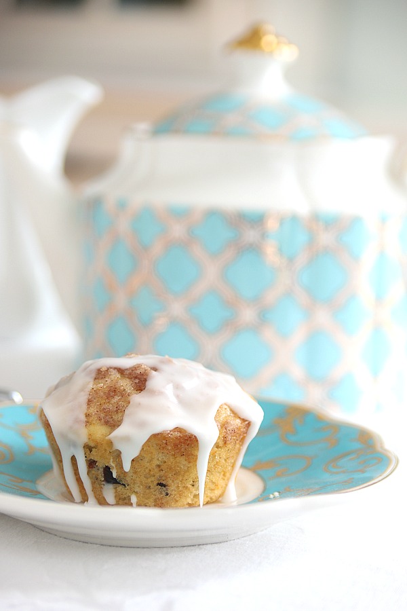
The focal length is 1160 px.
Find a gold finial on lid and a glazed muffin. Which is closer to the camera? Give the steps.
Gold finial on lid: pixel (266, 43), depth ≈ 57.4 cm
Glazed muffin: pixel (148, 432), depth ≈ 36.0 cm
Comparison: 36.0 < 57.4
Closer to the camera: glazed muffin
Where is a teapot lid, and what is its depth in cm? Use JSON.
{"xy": [261, 99], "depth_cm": 57.2}
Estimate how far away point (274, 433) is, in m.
0.423
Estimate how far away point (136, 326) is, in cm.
54.1
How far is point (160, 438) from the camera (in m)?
0.364
